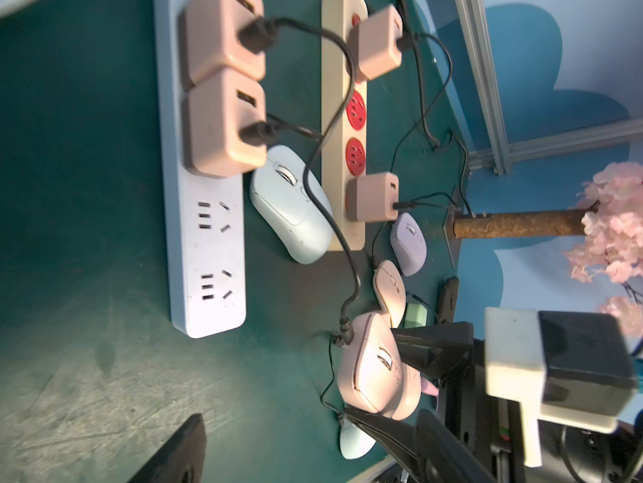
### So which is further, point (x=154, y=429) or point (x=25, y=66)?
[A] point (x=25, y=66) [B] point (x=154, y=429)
B

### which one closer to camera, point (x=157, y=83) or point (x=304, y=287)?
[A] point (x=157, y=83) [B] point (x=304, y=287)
A

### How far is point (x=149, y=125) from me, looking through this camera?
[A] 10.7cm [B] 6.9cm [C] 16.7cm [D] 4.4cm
C

